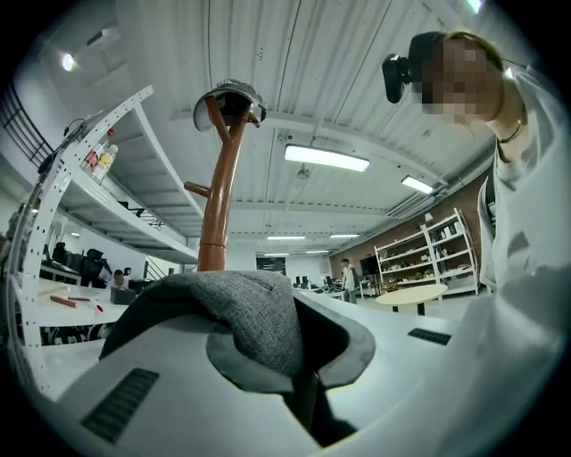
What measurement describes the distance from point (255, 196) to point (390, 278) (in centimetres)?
485.5

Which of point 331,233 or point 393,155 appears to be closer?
point 393,155

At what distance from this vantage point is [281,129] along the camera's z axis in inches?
57.79

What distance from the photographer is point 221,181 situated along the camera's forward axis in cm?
17.9

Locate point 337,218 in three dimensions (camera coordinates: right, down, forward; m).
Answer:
(1.595, -0.302, 3.926)

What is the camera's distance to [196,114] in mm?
171

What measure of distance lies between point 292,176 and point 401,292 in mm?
2594

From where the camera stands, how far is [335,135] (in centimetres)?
137.1

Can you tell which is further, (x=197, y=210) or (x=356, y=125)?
(x=356, y=125)

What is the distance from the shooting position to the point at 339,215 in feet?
12.294

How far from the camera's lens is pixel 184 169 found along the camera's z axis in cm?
177.6

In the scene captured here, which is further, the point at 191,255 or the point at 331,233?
the point at 331,233

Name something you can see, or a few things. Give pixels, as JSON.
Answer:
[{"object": "hat", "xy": [230, 94]}]

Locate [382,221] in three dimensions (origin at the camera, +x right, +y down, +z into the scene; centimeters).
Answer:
(363.4, -23.8, 440.4)

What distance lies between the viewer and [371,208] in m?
3.575

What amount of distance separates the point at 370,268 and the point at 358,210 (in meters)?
2.755

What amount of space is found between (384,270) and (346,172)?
3.897m

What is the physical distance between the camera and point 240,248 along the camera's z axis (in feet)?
16.312
